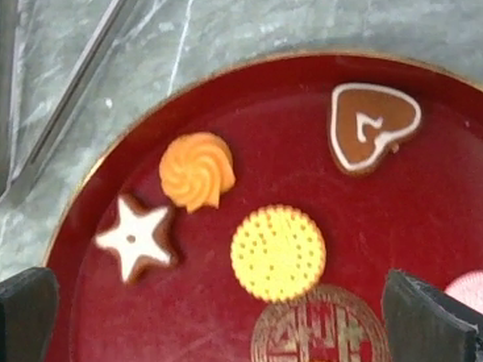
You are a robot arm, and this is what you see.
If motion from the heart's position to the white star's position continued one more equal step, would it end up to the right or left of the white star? left
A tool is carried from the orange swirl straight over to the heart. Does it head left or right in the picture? right
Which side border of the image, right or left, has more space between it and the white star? right
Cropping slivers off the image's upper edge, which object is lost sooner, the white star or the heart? the heart
